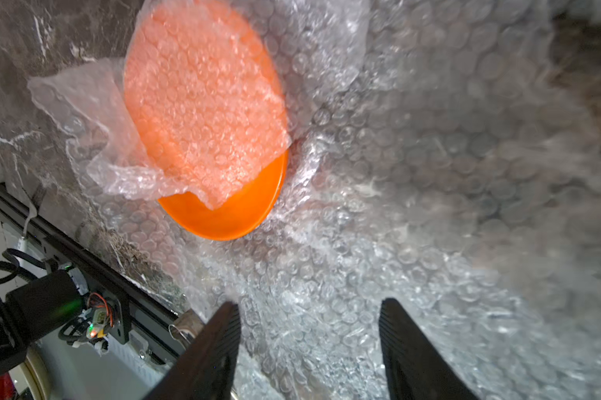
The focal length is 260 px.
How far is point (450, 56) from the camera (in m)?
0.118
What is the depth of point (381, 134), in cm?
13.9
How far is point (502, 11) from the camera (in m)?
0.106
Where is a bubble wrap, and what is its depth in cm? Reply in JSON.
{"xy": [454, 202], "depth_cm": 12.9}
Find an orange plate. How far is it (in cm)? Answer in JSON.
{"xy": [223, 223], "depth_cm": 18.6}
